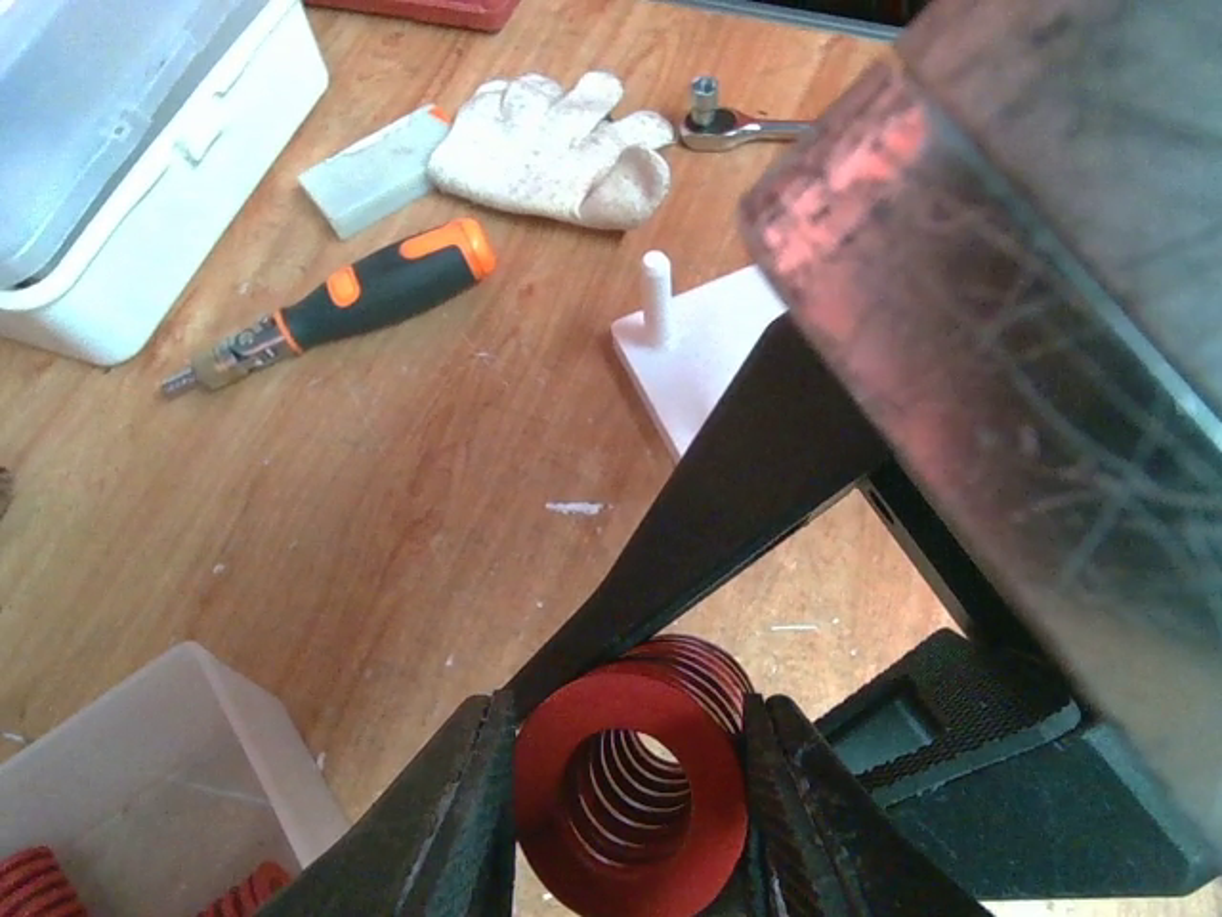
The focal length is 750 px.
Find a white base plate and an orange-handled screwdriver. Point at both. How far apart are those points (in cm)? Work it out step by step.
White base plate: at (718, 319), depth ≈ 38.4 cm
Orange-handled screwdriver: at (426, 268), depth ≈ 38.9 cm
Offset in the image plane ≈ 15.5 cm
Depth offset = 38.9 - 38.4 = 0.5 cm
Distance = √(offset in the image plane² + depth offset²) = √(15.5² + 0.5²) = 15.5 cm
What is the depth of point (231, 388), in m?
0.404
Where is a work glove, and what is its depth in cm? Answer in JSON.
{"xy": [537, 148], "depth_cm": 44.0}
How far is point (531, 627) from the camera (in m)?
0.338
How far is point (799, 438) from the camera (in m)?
0.087
